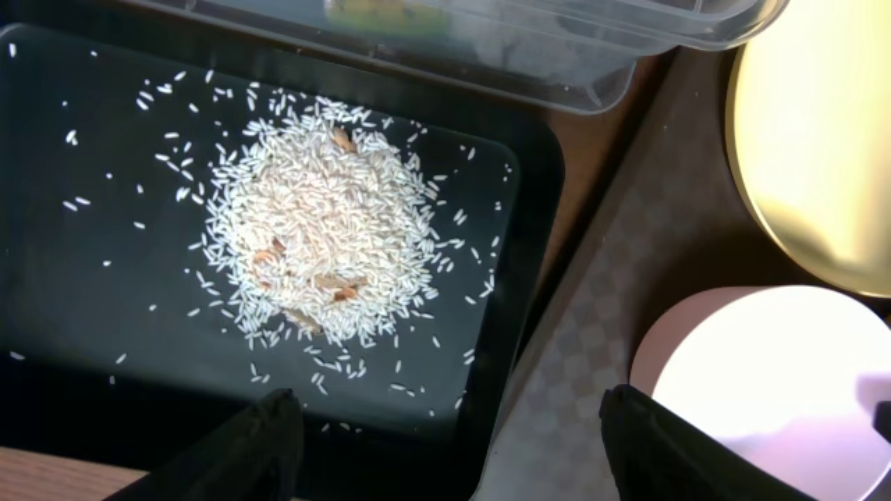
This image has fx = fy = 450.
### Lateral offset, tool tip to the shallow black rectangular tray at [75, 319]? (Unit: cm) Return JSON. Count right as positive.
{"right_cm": -18.6}

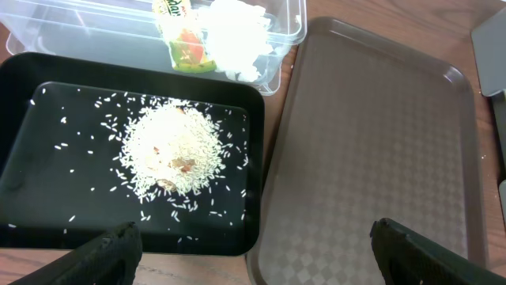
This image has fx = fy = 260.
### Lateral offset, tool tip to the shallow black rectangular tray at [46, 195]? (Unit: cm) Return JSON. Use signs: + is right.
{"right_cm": -21.2}

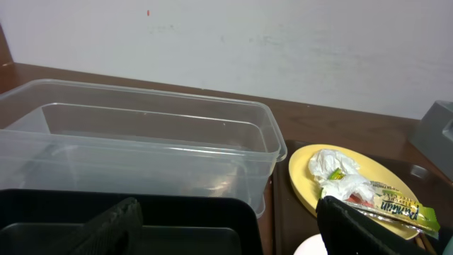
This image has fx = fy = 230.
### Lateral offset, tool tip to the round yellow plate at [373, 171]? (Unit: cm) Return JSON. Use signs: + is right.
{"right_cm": 24.4}

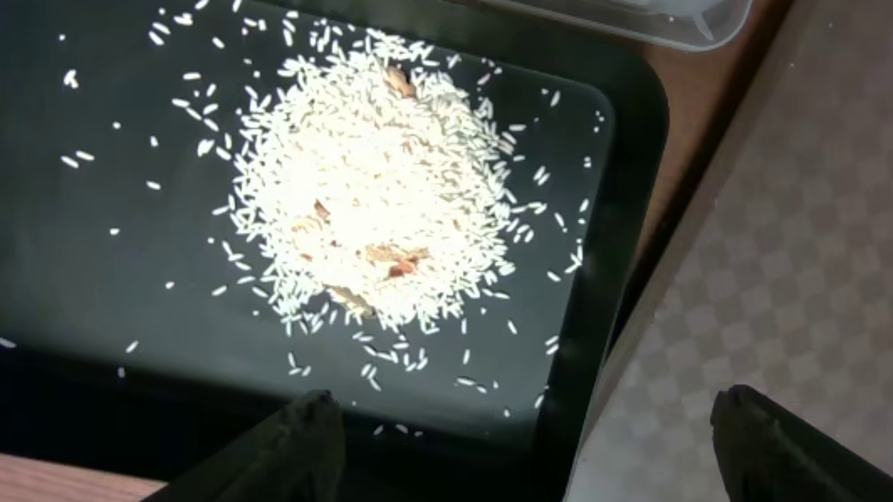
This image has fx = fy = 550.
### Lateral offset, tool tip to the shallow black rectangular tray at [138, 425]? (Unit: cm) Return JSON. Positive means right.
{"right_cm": -15.7}

